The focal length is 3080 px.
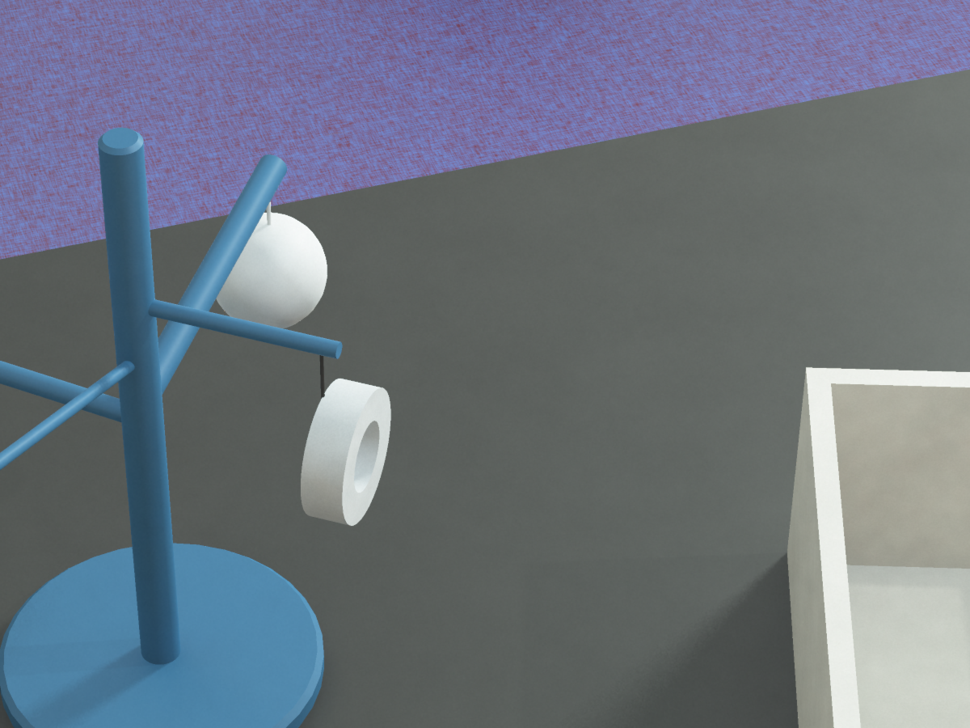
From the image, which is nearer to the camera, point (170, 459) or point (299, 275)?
point (299, 275)

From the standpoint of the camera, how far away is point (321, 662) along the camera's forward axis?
1453 millimetres

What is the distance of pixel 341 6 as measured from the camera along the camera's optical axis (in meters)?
3.501

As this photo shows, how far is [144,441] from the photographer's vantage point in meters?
1.358

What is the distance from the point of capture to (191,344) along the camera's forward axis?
5.416 feet

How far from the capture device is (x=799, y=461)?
1.474 meters

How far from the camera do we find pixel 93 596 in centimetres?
148.2

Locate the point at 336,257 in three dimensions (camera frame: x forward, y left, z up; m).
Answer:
(1.710, 0.082, 0.059)

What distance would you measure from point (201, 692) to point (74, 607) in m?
0.085

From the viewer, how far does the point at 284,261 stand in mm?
1458

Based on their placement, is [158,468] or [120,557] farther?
[120,557]

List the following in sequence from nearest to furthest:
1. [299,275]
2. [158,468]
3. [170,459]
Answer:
[158,468] < [299,275] < [170,459]

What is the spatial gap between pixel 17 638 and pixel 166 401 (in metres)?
0.198

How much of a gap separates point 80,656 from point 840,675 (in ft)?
1.224

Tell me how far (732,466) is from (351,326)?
0.749 feet

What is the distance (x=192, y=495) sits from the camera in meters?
1.559

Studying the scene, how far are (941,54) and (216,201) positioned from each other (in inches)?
33.10

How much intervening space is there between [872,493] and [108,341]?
0.428 m

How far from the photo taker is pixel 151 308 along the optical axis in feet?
4.310

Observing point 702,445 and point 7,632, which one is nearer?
point 7,632

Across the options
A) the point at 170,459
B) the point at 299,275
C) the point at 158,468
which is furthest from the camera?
the point at 170,459

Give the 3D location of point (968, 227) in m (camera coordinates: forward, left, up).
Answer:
(1.738, -0.273, 0.077)

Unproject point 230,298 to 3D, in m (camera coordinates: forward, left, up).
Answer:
(1.466, 0.121, 0.031)
